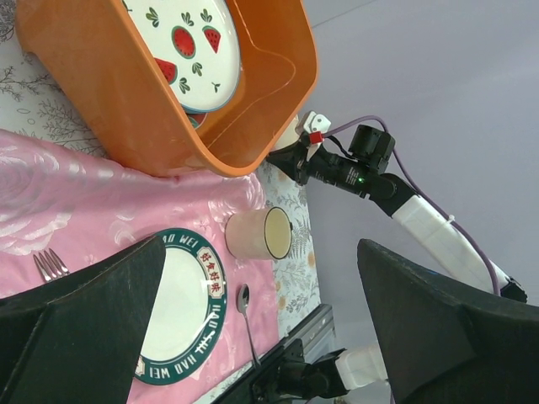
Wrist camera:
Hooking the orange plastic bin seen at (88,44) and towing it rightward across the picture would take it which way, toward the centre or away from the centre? toward the centre
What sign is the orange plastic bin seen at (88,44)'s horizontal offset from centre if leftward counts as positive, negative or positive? positive
